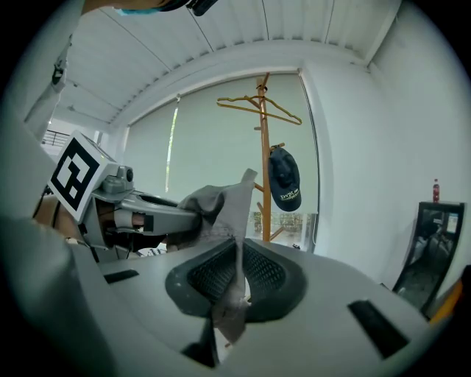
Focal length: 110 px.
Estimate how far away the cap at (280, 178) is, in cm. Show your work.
Physical span ~ 12.7 cm
Endpoints: (269, 179), (300, 177)
Apparent span = sqrt((300 - 269)**2 + (179 - 177)**2) = 31 px
Depth = focal length * physical span / apparent span = 110 * 12.7 / 31 = 45.1 cm
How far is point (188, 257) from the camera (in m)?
0.066
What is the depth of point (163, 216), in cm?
11.0
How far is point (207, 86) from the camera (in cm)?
127.3
